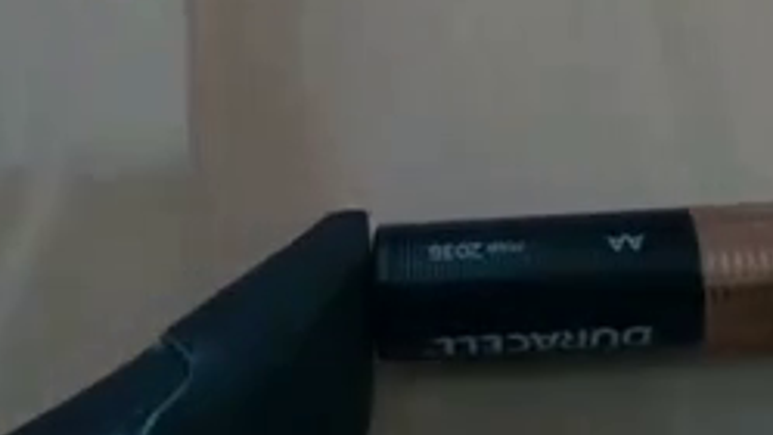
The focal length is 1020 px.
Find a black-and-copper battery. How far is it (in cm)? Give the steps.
Pixel: (616, 290)
Edges: (613, 212), (618, 352)
Apparent size = sqrt((618 - 613)^2 + (352 - 212)^2) = 140 px
Actual size: about 1.3 cm
Distance = focal length * actual size / apparent size = 1020 * 1.3 / 140 = 9.5 cm
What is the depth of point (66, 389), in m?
0.108
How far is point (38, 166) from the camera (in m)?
0.118
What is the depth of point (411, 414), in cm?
10.7
